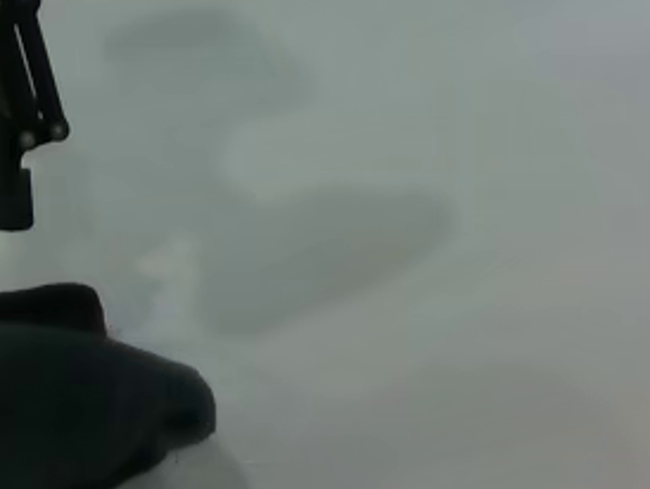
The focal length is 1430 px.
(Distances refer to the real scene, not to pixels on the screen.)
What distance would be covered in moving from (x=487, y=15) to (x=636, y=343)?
22.4 cm

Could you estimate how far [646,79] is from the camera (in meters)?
0.607

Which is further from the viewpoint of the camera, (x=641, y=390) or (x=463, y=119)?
(x=463, y=119)

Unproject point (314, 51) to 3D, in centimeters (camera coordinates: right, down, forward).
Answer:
(-0.5, -8.4, 62.0)

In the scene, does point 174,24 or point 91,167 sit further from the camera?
point 174,24

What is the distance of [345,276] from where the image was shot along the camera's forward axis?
49.6 centimetres

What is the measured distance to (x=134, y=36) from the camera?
2.051ft

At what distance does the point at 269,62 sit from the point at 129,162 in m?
0.093

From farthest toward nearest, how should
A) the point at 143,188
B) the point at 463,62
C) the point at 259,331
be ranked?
1. the point at 463,62
2. the point at 143,188
3. the point at 259,331

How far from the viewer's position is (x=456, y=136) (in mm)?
568

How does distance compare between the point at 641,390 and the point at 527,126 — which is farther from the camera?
the point at 527,126

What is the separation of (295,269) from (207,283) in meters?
0.031

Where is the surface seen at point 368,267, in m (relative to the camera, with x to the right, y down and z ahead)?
(0.015, 0.008, 0.501)

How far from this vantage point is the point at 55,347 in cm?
41.3

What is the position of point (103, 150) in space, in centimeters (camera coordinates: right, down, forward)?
(-8.6, -3.6, 55.3)

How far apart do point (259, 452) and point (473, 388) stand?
0.072 m

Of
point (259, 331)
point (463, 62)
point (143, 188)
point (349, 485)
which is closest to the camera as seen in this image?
point (349, 485)

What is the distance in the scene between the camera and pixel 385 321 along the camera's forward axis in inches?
18.82

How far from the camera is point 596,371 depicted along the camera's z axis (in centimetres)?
46.3

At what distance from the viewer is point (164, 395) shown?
39.8 cm

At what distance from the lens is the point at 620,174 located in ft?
1.805

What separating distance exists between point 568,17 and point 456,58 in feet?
0.214

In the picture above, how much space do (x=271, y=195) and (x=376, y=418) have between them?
122 millimetres
